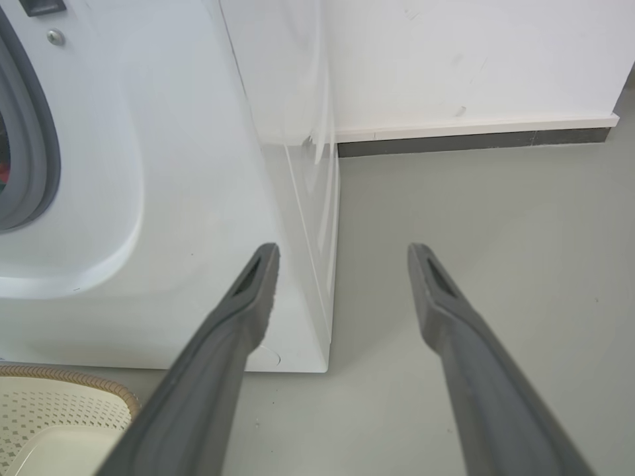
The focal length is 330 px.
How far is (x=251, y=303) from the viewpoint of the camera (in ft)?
0.284

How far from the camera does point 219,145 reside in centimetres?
19.9

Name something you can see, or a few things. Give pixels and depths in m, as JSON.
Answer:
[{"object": "white wall", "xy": [445, 53], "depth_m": 0.667}]

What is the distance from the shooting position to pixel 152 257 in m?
0.288

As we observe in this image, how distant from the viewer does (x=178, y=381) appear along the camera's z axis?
0.066 metres

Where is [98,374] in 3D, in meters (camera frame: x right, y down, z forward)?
(-0.340, 0.213, 0.520)

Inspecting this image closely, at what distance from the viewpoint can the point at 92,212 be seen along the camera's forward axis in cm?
28.4

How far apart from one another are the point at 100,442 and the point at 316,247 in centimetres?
41.1

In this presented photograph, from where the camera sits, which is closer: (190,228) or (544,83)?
(190,228)

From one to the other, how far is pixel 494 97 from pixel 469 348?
0.824m

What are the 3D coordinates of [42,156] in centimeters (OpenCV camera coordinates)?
(-19.9, -5.9, 24.1)

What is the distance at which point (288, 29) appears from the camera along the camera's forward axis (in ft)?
0.950

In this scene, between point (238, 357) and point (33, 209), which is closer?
point (238, 357)

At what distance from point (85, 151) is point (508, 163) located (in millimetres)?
825

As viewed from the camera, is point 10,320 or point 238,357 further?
point 10,320

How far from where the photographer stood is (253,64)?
0.637 feet

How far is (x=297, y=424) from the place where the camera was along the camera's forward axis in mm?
450

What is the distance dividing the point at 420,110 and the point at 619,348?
0.606 meters
